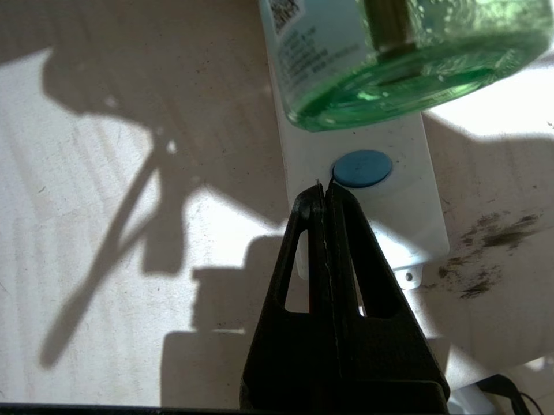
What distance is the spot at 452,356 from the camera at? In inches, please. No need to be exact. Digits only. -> 6
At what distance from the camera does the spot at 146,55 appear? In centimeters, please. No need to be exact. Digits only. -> 18
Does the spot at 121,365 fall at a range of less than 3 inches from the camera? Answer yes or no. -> no
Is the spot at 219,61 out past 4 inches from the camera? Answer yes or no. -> yes
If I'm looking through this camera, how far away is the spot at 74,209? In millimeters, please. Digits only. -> 174
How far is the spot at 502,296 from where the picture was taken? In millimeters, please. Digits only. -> 159
